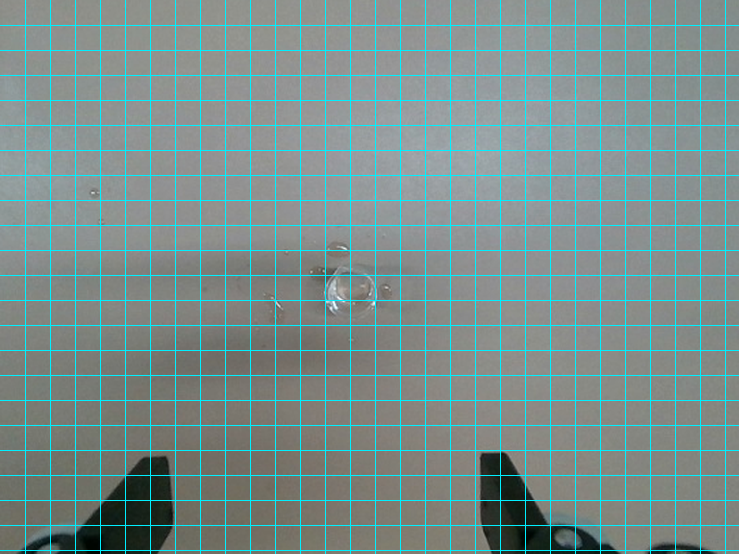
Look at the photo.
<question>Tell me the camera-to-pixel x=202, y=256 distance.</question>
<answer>about 56.3cm</answer>
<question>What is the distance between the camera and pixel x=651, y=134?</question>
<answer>about 54.0cm</answer>
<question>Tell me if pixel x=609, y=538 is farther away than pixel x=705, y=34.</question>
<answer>yes</answer>
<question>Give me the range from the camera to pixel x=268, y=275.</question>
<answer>about 56.6cm</answer>
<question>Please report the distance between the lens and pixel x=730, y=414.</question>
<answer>about 58.7cm</answer>
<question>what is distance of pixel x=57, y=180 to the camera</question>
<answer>about 55.1cm</answer>
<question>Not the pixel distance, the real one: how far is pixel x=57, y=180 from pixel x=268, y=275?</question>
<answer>about 24.6cm</answer>
